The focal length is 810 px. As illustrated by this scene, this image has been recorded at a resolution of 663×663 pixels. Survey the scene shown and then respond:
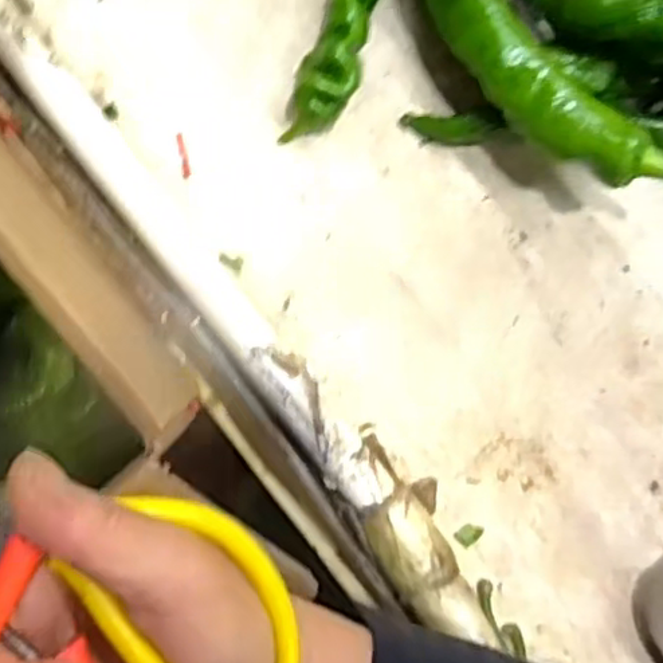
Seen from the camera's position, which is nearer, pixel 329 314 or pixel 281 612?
pixel 281 612

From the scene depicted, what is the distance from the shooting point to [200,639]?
24.4 cm

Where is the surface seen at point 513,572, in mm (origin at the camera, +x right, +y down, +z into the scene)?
(91, 119, 440)

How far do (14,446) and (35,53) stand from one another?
234mm

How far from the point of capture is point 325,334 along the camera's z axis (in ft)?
1.426

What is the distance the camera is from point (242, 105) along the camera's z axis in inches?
16.98

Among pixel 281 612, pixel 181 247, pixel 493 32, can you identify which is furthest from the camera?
pixel 181 247

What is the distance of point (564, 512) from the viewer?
443 mm

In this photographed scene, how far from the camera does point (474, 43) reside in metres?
0.378

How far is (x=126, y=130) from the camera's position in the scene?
0.425m

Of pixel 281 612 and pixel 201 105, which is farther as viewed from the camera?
pixel 201 105

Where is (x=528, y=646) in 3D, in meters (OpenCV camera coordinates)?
(0.097, 0.154, 0.440)

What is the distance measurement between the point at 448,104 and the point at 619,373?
0.168m

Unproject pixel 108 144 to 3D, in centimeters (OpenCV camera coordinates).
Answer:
(-11.9, -10.0, 41.5)

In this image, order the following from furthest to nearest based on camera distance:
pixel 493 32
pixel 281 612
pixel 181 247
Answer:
pixel 181 247 > pixel 493 32 > pixel 281 612

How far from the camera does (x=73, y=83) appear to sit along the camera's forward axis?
40.6 centimetres

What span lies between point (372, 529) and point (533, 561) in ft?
0.296

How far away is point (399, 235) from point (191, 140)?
0.410 feet

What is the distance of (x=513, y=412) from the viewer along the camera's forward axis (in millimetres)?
442

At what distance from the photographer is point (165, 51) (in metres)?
0.430

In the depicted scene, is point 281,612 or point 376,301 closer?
point 281,612

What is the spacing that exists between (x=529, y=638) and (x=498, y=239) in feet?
0.660

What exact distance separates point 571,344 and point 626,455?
0.063 m
